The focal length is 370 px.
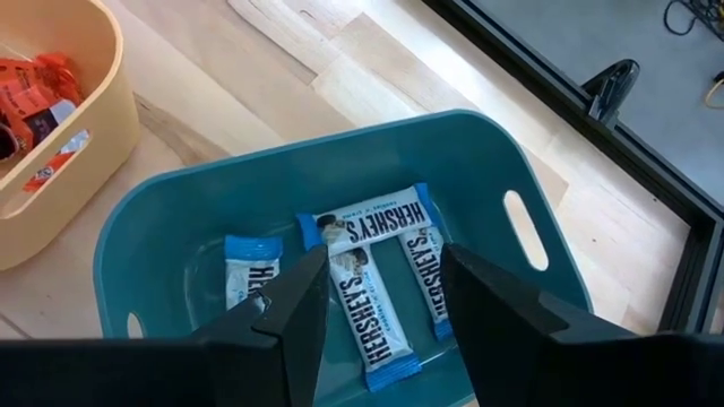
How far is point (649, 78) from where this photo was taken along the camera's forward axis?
1699mm

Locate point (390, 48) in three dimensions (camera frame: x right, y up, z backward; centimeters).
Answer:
(2.5, 12.4, -29.7)

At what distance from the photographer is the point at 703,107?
1.727 meters

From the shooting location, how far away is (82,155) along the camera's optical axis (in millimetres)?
170

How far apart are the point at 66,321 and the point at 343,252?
0.152 meters

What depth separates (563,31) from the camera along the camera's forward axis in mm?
1648

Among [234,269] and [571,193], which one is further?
[571,193]

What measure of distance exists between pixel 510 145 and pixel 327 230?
0.116 meters

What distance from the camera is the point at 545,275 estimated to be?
0.201 meters

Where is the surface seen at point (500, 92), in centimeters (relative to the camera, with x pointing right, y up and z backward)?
(12.0, 9.3, -31.2)

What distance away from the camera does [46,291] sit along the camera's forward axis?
19.4 centimetres

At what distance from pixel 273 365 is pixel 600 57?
6.770 ft

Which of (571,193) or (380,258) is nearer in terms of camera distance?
(380,258)

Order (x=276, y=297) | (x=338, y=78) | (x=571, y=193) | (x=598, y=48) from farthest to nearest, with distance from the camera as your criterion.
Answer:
(x=598, y=48) > (x=571, y=193) > (x=338, y=78) > (x=276, y=297)

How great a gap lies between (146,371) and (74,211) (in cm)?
21.1

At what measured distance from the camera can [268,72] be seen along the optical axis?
0.868 feet

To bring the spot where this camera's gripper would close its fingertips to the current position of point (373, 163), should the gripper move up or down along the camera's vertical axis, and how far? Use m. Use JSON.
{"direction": "up", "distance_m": 0.040}

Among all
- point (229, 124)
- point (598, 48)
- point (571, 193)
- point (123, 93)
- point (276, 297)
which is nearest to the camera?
point (276, 297)

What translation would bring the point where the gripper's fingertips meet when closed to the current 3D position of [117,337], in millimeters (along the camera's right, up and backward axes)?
(-98, -31, -23)

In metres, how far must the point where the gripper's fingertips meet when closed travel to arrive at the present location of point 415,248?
0.135

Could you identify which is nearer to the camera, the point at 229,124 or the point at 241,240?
the point at 241,240

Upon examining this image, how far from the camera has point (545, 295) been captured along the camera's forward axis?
7.2 centimetres

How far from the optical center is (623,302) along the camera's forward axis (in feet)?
0.932

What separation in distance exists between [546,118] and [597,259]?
12.4 cm

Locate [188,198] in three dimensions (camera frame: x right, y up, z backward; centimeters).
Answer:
(-7.7, 0.1, -16.6)

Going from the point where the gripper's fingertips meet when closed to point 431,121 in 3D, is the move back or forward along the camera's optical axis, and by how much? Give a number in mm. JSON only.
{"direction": "forward", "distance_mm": 80}

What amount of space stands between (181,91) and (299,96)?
78mm
